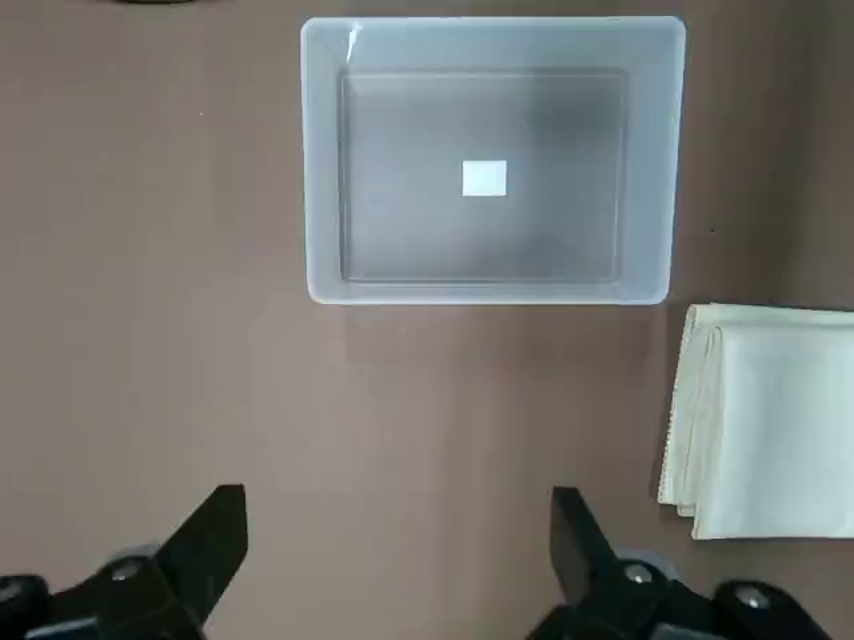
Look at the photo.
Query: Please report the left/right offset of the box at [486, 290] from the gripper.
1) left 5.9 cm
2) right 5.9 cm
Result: 2)
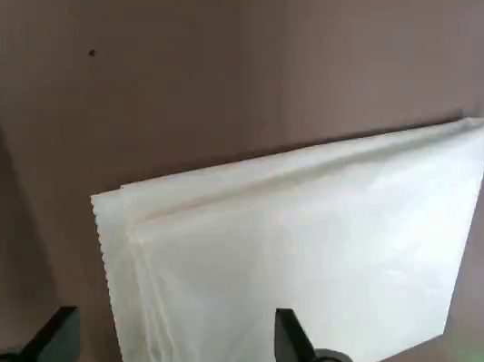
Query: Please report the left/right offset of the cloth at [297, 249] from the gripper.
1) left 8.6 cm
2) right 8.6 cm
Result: 2)
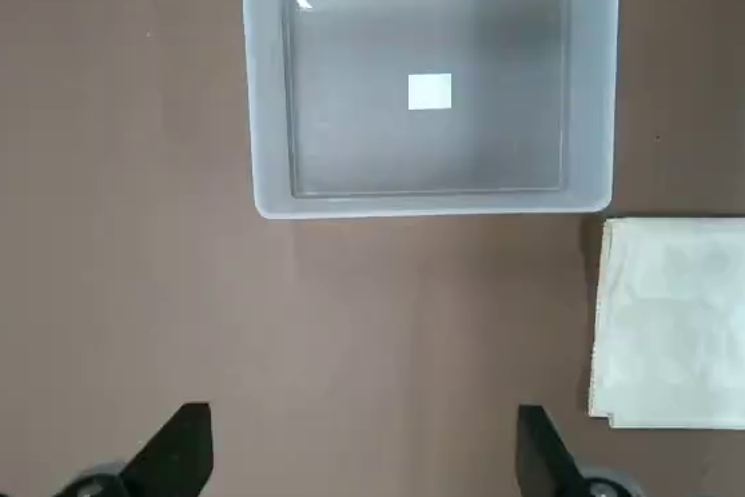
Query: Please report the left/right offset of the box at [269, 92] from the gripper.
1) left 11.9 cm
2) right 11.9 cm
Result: 1)
